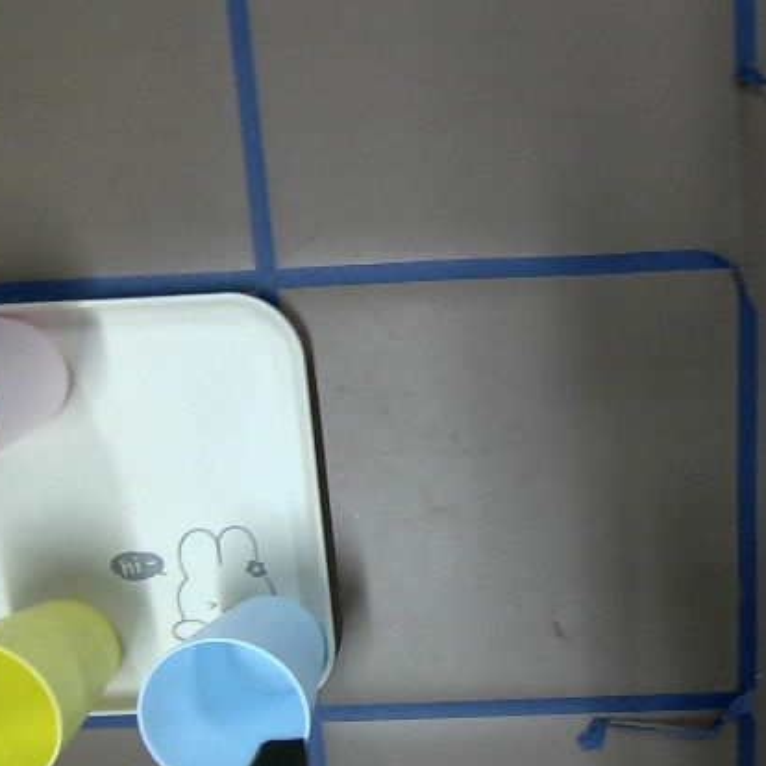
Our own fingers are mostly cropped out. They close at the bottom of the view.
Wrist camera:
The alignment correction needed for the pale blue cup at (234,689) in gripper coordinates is 162 mm left and 104 mm down.
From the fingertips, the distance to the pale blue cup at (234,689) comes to 343 mm.
